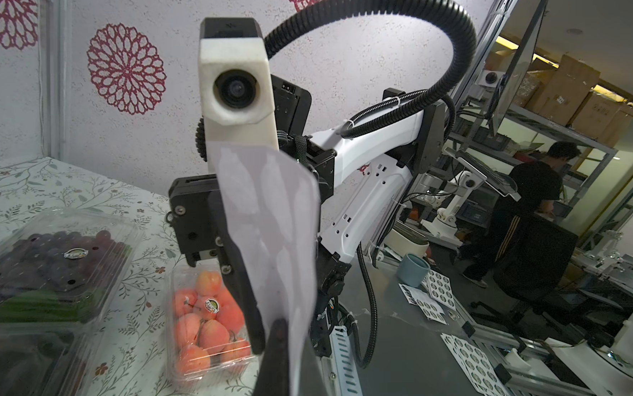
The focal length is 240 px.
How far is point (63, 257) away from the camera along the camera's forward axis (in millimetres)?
298

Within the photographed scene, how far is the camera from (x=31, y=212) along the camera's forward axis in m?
0.429

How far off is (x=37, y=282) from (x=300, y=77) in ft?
2.038

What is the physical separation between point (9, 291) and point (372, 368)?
21.32 inches

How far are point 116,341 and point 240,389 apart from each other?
18.6 centimetres

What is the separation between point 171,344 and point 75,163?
0.698 meters

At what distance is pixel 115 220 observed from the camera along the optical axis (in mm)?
440

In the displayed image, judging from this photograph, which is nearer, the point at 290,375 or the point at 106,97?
the point at 290,375

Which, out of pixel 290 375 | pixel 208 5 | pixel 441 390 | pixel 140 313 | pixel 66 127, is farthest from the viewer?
pixel 66 127

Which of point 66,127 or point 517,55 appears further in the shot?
point 66,127

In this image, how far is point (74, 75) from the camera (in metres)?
0.579

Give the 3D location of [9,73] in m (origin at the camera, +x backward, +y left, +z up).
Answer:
(-0.475, 0.704, 0.269)

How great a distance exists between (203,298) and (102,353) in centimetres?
13.6

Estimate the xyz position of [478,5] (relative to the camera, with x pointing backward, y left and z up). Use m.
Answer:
(-0.618, -0.391, 0.439)

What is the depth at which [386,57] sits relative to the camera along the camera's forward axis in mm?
640

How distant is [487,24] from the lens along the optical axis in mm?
621

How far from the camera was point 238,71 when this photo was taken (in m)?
0.106

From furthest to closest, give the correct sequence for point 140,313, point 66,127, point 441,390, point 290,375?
point 66,127 > point 441,390 > point 140,313 > point 290,375

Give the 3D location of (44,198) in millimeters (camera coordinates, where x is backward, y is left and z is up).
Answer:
(-470, 599, 0)

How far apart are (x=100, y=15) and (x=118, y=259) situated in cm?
60.5

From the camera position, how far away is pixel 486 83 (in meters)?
0.636

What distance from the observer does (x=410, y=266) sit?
76.9 centimetres
